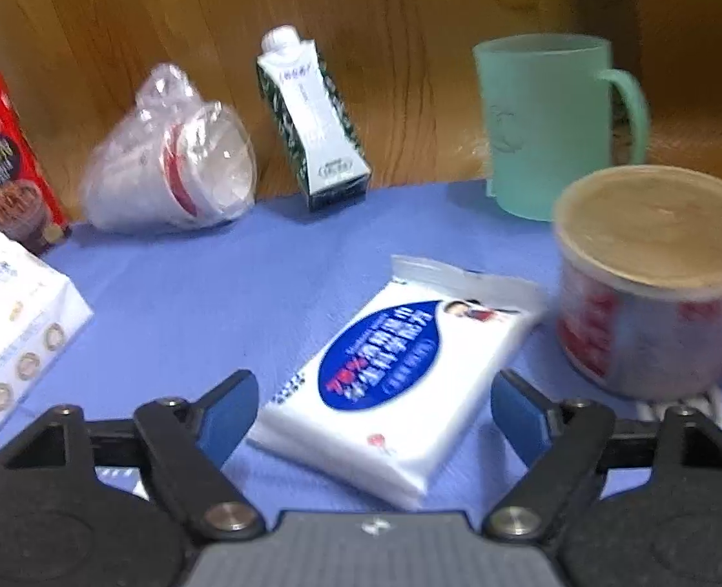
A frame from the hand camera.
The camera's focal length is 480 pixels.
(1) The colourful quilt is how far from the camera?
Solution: Can't see any colourful quilt
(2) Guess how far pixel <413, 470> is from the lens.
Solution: About 140 millimeters
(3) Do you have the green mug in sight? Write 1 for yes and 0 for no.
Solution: 1
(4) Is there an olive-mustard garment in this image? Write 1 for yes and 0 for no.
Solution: 0
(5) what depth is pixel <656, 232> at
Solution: About 139 millimeters
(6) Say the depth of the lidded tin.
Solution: About 123 millimeters
